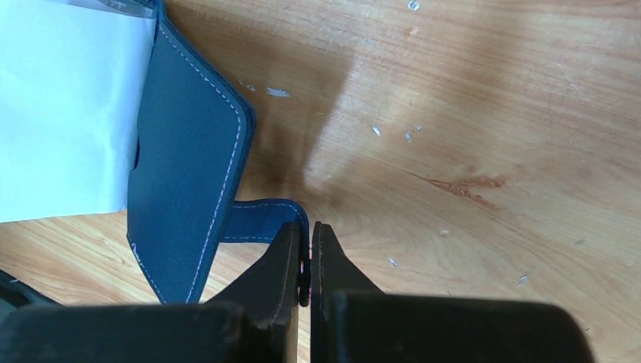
Q1. What distance separates pixel (170, 234) from the camera? Round it. Reply in plain English.
A1. Pixel (170, 234) sits 0.14 m from the camera.

Q2. camera to pixel (414, 282) distance pls
Round it. Reply in plain English.
A2. Pixel (414, 282) sits 0.16 m from the camera.

Q3. How far is pixel (446, 291) located from pixel (361, 127)? Round it. Reply in plain English.
A3. Straight-line distance, pixel (446, 291) to pixel (361, 127): 0.07 m.

Q4. Which is nearest the camera out of pixel (419, 151) and pixel (95, 283)? Reply in plain English.
A4. Comparing pixel (419, 151) with pixel (95, 283), the nearer to the camera is pixel (419, 151).

Q5. Estimate the camera's range to pixel (422, 266). Round it. Reply in plain English.
A5. Measured from the camera, pixel (422, 266) is 0.15 m away.

